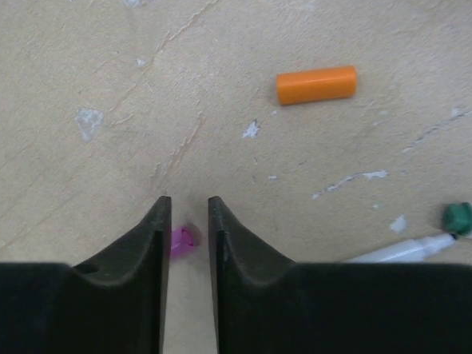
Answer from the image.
the orange cap actual length	0.03 m
depth at the orange cap	0.14 m
est. distance the white pen near <411, 250> to the orange cap near <322, 84>	0.07 m
